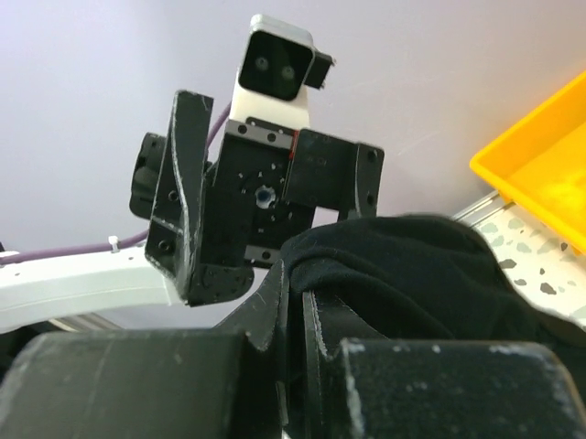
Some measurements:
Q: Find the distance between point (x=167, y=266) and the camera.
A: ~20 centimeters.
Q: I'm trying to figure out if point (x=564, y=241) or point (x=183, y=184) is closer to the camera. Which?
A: Point (x=183, y=184).
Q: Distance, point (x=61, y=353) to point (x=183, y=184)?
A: ~16 centimeters.
